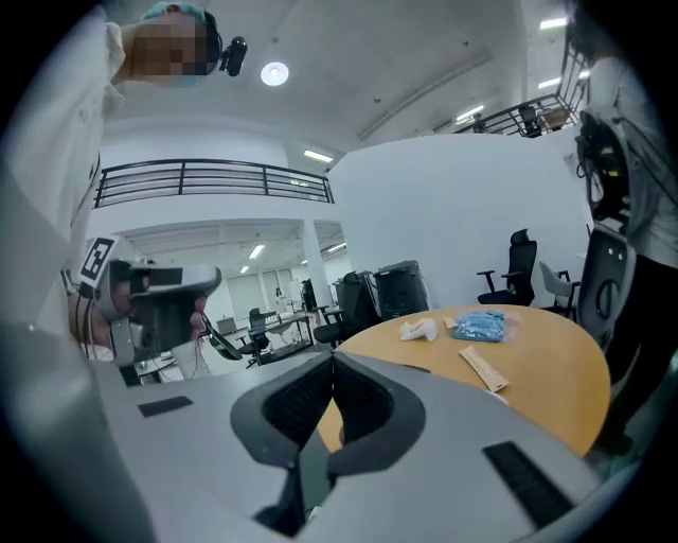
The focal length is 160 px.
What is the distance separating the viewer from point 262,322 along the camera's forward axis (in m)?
2.862

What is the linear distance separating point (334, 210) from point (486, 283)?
9.879 ft

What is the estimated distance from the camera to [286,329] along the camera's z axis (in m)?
2.443

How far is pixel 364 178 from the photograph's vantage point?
270.2 centimetres

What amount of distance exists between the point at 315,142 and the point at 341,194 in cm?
185.1

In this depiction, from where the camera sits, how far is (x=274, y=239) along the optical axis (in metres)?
3.699

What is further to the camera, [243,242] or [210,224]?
[243,242]

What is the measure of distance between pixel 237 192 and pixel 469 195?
353.9 centimetres

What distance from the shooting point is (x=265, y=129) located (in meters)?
2.738

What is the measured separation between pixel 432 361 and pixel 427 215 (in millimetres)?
2250

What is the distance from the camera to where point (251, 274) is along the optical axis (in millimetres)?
5802

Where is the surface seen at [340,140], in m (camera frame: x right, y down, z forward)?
(0.092, -4.000, 4.041)

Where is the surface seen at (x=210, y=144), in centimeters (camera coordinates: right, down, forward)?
(-236.8, -238.2, 202.0)

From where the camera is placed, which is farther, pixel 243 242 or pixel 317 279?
pixel 243 242

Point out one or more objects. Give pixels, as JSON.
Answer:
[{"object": "table", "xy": [551, 371]}]

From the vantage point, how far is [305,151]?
411.3 centimetres

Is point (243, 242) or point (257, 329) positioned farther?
point (243, 242)

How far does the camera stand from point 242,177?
2.287m
